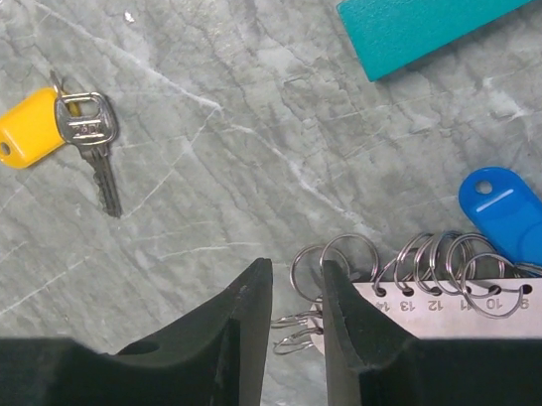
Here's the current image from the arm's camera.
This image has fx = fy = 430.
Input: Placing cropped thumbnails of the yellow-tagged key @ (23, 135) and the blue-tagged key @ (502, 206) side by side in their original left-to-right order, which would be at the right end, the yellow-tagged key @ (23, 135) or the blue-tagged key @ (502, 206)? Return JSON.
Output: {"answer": "the blue-tagged key"}
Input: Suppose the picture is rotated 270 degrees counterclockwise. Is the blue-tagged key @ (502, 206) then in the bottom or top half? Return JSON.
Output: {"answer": "bottom"}
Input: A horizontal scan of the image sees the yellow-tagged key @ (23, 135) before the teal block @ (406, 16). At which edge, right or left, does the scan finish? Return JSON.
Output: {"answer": "right"}
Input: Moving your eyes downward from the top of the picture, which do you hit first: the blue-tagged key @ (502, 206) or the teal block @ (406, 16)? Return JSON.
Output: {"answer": "the teal block"}
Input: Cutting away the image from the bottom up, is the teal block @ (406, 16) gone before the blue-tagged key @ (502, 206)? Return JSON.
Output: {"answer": "no"}
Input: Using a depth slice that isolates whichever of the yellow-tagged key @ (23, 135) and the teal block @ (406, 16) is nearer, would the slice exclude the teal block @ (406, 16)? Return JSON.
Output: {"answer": "no"}
